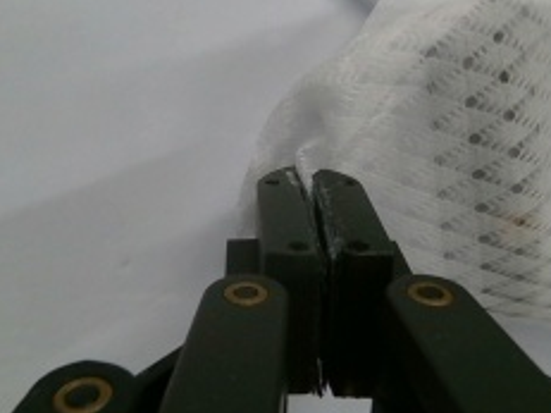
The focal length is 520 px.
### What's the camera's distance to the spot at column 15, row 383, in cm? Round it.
11 centimeters

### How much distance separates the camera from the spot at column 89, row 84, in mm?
137 millimeters

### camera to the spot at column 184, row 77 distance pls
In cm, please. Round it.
15 centimeters

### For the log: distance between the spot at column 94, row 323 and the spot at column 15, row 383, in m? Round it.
0.02 meters

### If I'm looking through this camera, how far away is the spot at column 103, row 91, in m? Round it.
0.14 meters

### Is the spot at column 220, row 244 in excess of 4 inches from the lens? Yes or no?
yes

